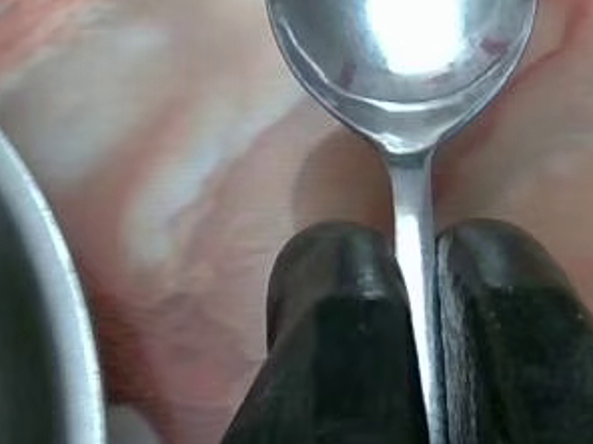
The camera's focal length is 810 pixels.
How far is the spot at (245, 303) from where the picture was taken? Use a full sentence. Along the camera's viewing axis, the spot at (245, 303) is 14.3 centimetres out.
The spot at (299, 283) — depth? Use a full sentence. In this image, the depth of the spot at (299, 283) is roughly 8.8 centimetres.
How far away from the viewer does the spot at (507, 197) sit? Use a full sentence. The image puts the spot at (507, 197) at a depth of 14.8 centimetres.
